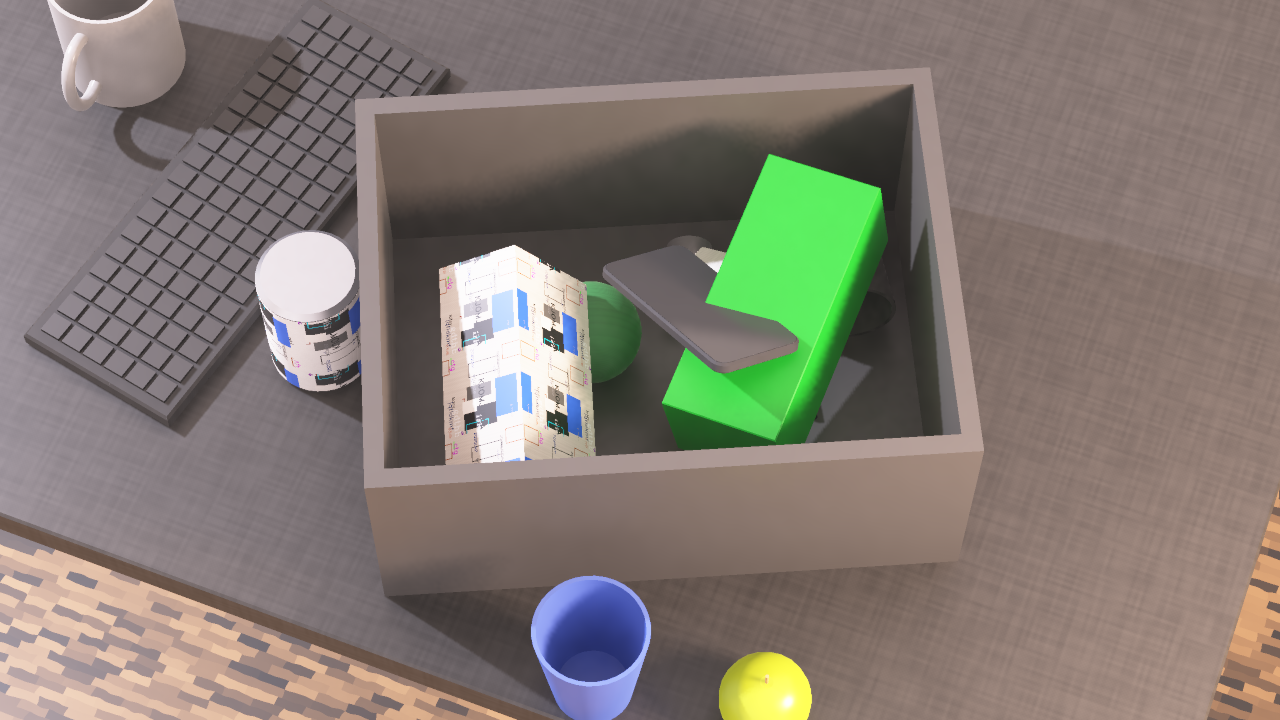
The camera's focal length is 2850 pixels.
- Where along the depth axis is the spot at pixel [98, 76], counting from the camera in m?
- 2.14 meters
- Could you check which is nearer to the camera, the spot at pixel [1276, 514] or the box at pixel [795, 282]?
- The box at pixel [795, 282]
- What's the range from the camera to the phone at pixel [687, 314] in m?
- 1.91 meters
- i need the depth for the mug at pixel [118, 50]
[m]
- 2.11 meters
